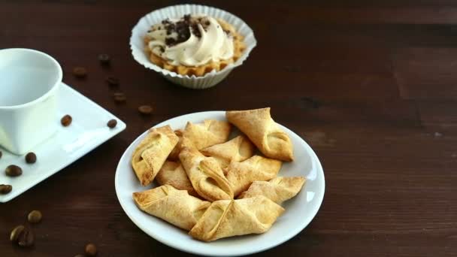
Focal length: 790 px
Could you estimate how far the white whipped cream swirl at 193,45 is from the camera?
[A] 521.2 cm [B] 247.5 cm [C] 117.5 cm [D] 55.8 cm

D

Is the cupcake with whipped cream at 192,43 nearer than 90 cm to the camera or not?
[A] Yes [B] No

A

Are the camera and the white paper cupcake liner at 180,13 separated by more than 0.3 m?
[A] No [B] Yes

B

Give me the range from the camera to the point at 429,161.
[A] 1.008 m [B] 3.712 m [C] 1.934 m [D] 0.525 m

D

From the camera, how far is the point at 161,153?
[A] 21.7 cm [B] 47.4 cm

B

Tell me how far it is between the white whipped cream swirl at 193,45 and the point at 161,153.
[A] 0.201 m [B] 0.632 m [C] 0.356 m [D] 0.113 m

D

